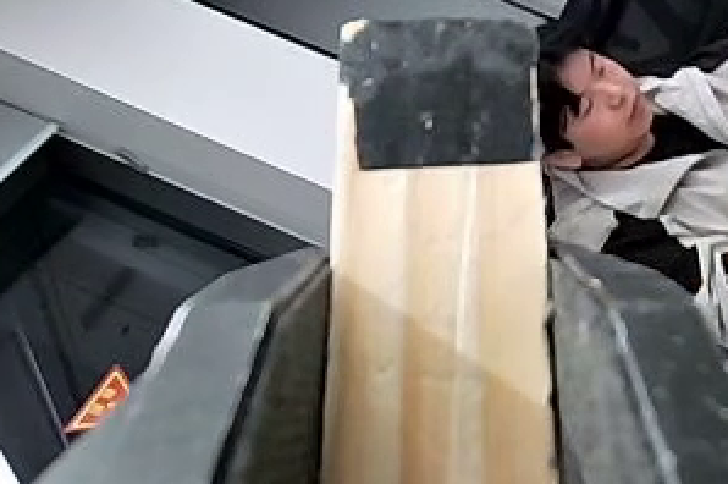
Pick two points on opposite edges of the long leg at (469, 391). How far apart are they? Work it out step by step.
Real span ~ 2.6 cm
Endpoints: (328, 391), (550, 391)
Span in pixels = 550 - 328 = 222 px
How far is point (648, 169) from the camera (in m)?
1.10
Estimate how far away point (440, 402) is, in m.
0.08
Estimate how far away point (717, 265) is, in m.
0.98
